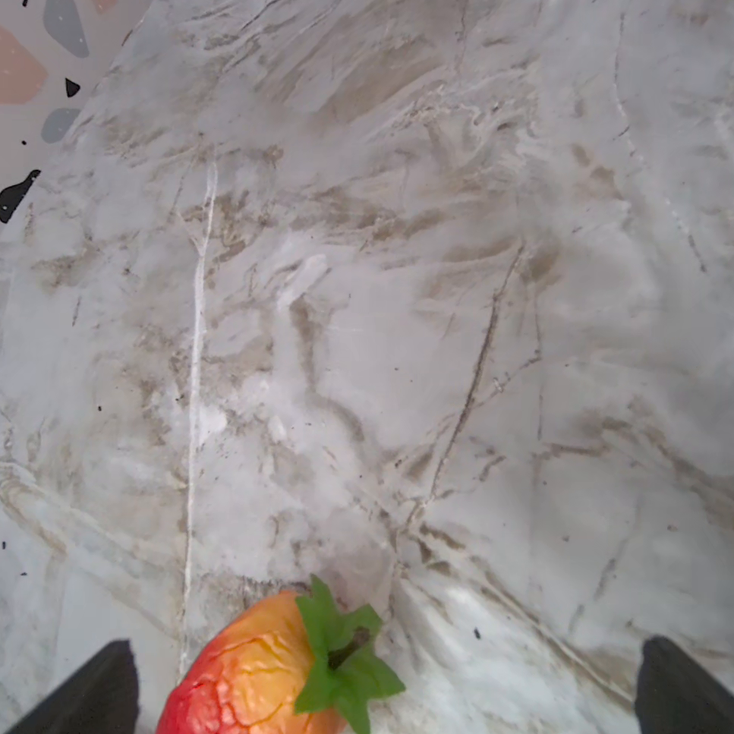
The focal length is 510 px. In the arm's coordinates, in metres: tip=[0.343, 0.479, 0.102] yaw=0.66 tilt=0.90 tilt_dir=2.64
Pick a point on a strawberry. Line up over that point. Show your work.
Strawberry: at (286, 675)
Going straight down, the gripper lands at: (495, 623)
Offset right in the image ≈ -0.050 m
Offset up in the image ≈ -0.011 m
Image right, in the arm's axes = (cos(yaw), sin(yaw)) = (cos(0.66), sin(0.66)) = (0.790, 0.613)
Image up, in the arm's axes = (-sin(yaw), cos(yaw)) = (-0.613, 0.790)
Move = offset right × image right + offset up × image up = -0.050 × (0.790, 0.613) + (-0.011) × (-0.613, 0.790) = (-0.033, -0.039) m
Goal = tip + move = (0.343, 0.479) + (-0.033, -0.039) = (0.310, 0.440) m
Length of the move = √((-0.033)² + (-0.039)²) = 0.051 m
Already lined up (within 0.02 m)? 0.051 ≥ 0.02, so no
